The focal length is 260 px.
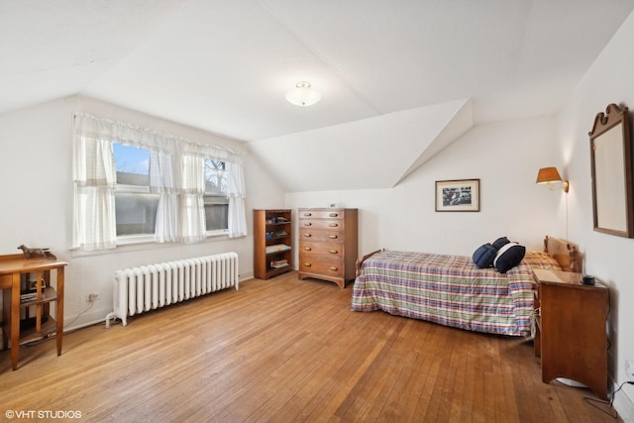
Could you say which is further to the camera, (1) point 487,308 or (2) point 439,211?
(2) point 439,211

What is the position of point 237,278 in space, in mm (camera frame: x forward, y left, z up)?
(3961, 1214, -1025)

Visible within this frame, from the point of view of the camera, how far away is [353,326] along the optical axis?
277 cm

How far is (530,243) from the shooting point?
337 cm

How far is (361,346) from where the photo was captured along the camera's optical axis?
236 cm

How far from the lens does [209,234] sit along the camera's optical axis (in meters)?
3.93

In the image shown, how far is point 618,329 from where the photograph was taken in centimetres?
163

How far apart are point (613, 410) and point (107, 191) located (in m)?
4.46

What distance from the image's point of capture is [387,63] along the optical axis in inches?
82.5

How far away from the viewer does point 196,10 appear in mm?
1530

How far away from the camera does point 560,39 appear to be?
1774mm

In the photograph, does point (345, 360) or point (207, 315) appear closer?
point (345, 360)

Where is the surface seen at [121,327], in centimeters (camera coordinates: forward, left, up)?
(273, 205, -122)

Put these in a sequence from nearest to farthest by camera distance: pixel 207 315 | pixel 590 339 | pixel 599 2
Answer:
1. pixel 599 2
2. pixel 590 339
3. pixel 207 315

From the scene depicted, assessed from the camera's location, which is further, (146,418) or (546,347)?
(546,347)

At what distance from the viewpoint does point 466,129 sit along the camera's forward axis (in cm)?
359

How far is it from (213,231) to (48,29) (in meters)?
3.00

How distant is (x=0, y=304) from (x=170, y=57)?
2541 millimetres

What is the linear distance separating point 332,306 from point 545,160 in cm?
324

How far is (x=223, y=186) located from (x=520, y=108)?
4.13 m

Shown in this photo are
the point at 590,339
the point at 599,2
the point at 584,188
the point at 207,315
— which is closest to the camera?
the point at 599,2

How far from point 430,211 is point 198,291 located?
3494mm

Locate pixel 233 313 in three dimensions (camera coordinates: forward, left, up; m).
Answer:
(3.09, 0.99, -1.21)
